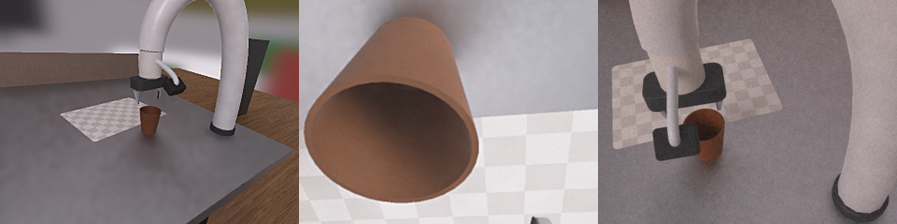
Find the depth of the cup located at [396, 120]. In cm, please.
=> 19.9
Please determine how far apart the spot at pixel [560, 86] and the cup located at [396, 120] are. In cm, please.
=> 10.6
the spot at pixel [350, 77] further than 17 cm from cam
=> no
Which one is closer to the lens, the spot at pixel [560, 86] or the spot at pixel [398, 64], in this image?
=> spot at pixel [398, 64]
How far does the camera sit from the spot at pixel [499, 220]? In cm, please.
=> 31.0
hey which is further back, the spot at pixel [473, 191] or the spot at pixel [538, 89]
=> spot at pixel [473, 191]
Report the depth value at the spot at pixel [594, 219]. In cm, please.
=> 30.6
